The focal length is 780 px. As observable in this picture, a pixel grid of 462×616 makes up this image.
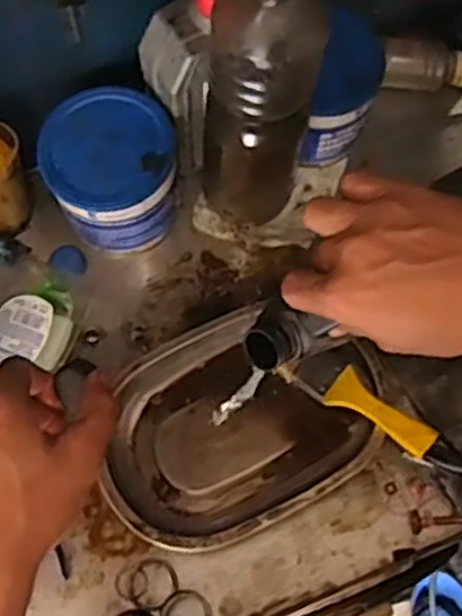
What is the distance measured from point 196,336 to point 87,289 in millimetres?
106

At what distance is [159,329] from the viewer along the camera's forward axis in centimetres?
63.9

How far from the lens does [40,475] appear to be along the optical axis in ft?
1.330

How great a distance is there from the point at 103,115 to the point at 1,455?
0.979 feet

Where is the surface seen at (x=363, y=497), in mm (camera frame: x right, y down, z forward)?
(98, 140, 581)

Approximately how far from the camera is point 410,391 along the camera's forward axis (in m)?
0.609

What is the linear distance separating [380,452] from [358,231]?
246 millimetres

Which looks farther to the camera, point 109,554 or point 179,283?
point 179,283

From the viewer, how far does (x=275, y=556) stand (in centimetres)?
56.6

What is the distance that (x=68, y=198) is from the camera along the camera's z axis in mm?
577

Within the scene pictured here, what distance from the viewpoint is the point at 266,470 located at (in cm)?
59.1

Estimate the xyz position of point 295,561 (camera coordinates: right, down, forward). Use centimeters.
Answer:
(4.7, 18.2, 56.5)

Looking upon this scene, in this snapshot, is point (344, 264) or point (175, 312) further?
point (175, 312)

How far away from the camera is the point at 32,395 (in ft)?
1.537

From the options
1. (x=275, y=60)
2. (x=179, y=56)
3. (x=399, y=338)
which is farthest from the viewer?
(x=179, y=56)

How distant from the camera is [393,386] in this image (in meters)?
0.617

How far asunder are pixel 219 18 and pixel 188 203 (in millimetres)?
197

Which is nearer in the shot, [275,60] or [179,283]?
[275,60]

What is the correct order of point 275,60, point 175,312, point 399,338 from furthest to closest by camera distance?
point 175,312, point 275,60, point 399,338

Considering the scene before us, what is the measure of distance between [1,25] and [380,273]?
1.071 feet

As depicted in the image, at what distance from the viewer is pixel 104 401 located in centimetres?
44.0

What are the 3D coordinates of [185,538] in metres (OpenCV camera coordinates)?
(-0.032, 0.161, 0.546)

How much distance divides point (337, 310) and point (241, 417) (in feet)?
0.705
